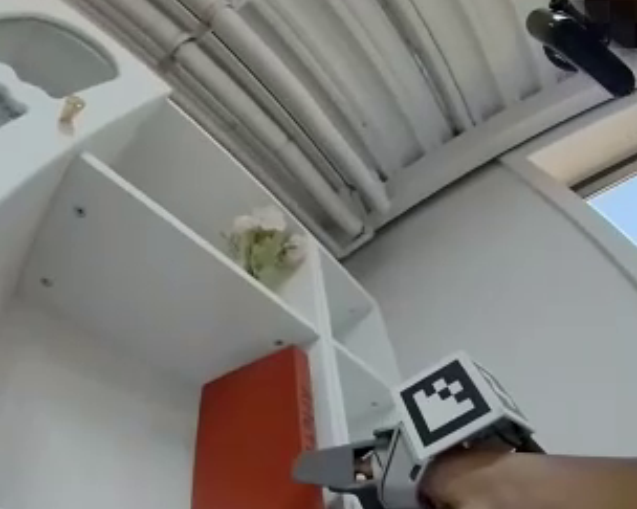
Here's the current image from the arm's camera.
depth reading for the book seen at (254, 453):
1 ft
more distant: point (332, 248) or point (466, 277):
point (332, 248)
point (267, 172) camera range:
5 ft
straight-line distance point (267, 172) to point (267, 346):
4 ft
lens-to-point (413, 91) distance:
6 ft
depth order point (390, 181) vs point (267, 346) - farther:
point (390, 181)
point-to-point distance the book seen at (254, 453)–point (413, 91):
6 ft
